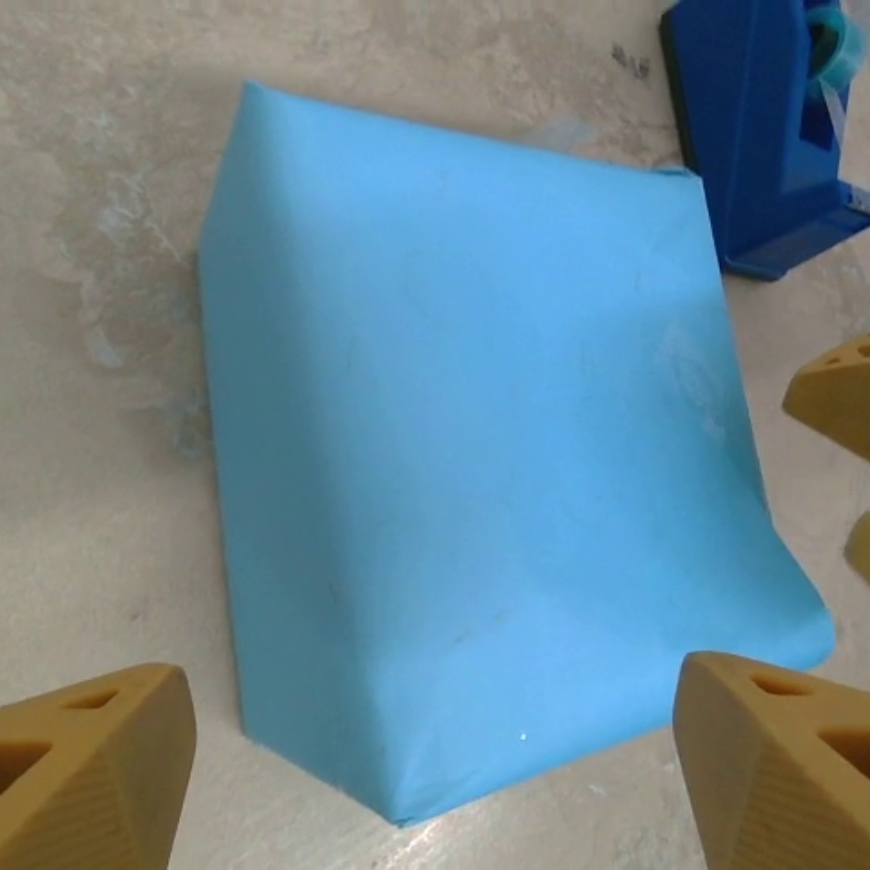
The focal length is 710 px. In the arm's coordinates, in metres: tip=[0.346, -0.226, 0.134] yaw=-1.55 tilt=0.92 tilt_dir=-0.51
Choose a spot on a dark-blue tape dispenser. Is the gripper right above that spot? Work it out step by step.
Dark-blue tape dispenser: pixel (765, 145)
Where the gripper would land: (184, 667)
Gap right in the image ≈ 0.236 m
Gap up in the image ≈ 0.236 m
Image right, in the arm's axes = (cos(yaw), sin(yaw)) = (cos(-1.55), sin(-1.55)) = (0.021, -1.000)
Image up, in the arm's axes = (-sin(yaw), cos(yaw)) = (1.000, 0.021)
Move = gap right × image right + gap up × image up = 0.236 × (0.021, -1.000) + 0.236 × (1.000, 0.021) = (0.241, -0.231) m
Target = tip + move = (0.346, -0.226) + (0.241, -0.231) = (0.587, -0.457) m
Distance to move = √(0.241² + (-0.231)²) = 0.334 m
Lined up (within 0.02 m)? 0.334 ≥ 0.02, so no
